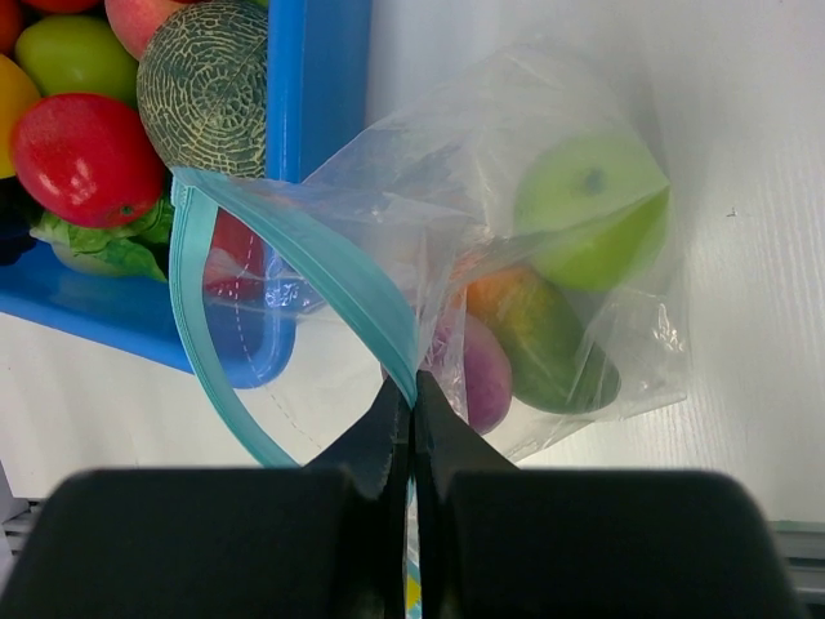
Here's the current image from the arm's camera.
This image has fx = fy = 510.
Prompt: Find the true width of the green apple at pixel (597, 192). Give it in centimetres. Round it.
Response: 8 cm

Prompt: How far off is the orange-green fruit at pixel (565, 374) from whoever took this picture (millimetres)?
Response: 289 mm

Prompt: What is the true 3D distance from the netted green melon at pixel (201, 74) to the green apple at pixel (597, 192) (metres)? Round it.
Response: 0.21 m

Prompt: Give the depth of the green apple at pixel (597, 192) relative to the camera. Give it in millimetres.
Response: 259 mm

